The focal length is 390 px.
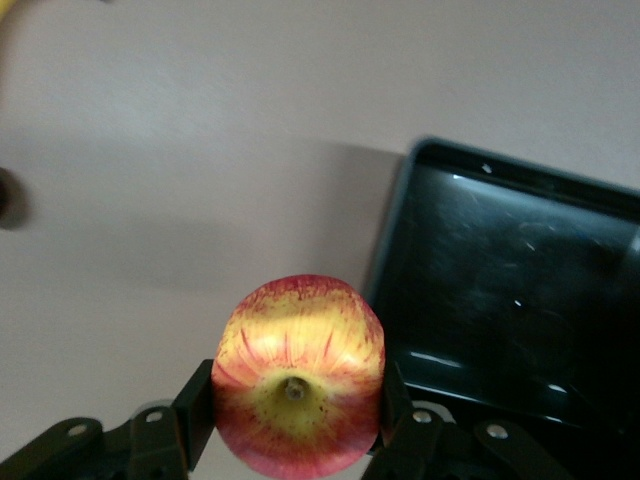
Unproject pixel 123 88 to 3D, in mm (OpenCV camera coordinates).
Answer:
(-182, -142, 350)

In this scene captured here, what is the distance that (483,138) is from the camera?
34.5 cm

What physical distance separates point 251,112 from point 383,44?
13.0cm

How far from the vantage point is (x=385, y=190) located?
1.175ft

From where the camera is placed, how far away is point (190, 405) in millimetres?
124

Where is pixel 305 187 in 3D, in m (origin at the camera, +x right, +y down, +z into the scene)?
(-0.016, -0.053, 0.361)

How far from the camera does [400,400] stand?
0.13 m

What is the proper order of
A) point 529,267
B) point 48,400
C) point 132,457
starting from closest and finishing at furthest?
1. point 132,457
2. point 529,267
3. point 48,400

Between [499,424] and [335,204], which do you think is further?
[335,204]

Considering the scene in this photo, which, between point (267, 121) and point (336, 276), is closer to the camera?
point (267, 121)

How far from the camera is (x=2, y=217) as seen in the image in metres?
0.38

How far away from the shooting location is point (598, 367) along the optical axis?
0.38 m

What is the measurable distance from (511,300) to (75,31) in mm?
471

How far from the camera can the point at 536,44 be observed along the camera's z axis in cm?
32.7

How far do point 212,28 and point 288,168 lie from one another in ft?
0.45

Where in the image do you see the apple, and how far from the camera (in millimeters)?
[298,376], 132 millimeters

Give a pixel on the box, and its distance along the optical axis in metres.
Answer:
[520,290], 0.370 metres

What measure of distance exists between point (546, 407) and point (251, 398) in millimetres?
381

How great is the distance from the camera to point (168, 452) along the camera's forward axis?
9.0cm
